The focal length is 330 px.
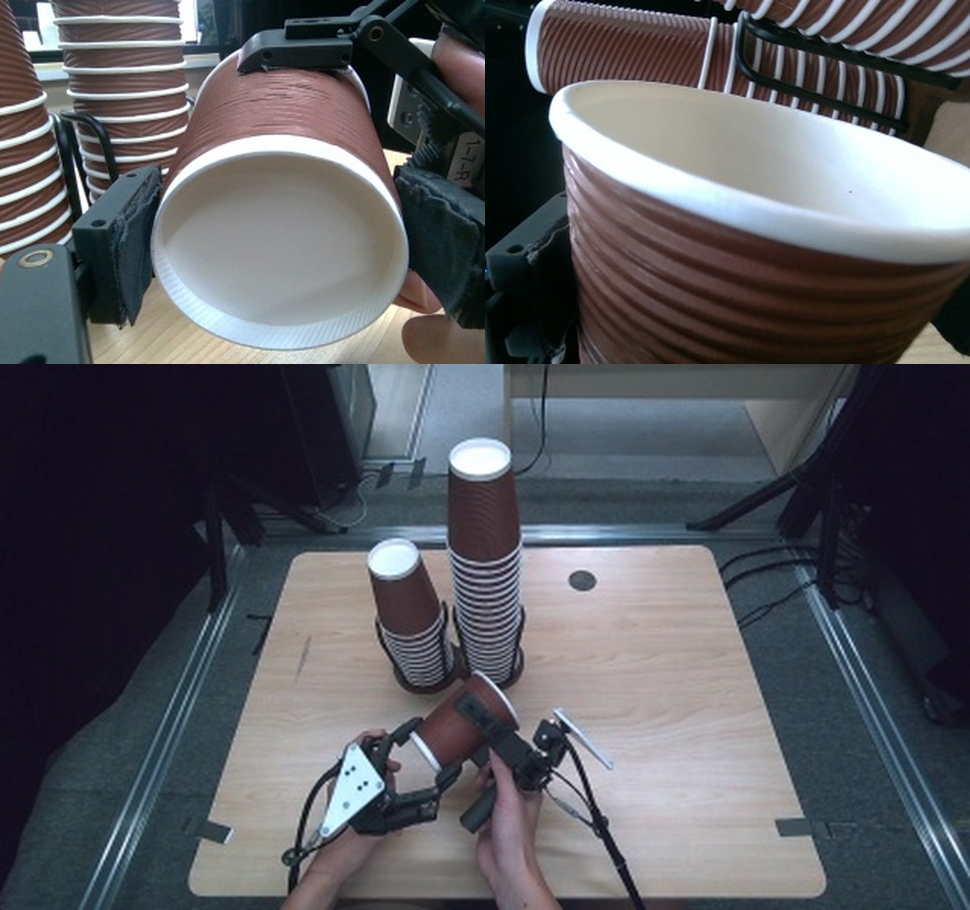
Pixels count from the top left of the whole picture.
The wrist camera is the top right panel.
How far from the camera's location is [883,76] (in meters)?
0.213

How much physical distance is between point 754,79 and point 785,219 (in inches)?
6.54

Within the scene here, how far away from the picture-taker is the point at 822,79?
0.669 ft

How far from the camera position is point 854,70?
0.210 m

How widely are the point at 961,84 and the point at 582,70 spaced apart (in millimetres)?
216

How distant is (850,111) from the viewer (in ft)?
0.676

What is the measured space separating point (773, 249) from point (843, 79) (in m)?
0.192

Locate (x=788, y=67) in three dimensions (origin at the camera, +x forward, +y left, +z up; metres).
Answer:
(0.200, -0.037, 0.069)

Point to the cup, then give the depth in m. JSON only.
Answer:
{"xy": [756, 228], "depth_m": 0.041}

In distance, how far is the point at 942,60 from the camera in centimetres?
16.5

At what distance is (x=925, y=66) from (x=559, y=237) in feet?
0.619

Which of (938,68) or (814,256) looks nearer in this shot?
(814,256)

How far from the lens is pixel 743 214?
41mm

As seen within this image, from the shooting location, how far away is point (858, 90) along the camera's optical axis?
0.687 ft

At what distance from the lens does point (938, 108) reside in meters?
0.206

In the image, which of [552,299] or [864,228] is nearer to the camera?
[864,228]

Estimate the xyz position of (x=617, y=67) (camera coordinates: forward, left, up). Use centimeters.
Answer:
(19.7, 6.7, 7.0)

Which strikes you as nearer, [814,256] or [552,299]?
[814,256]
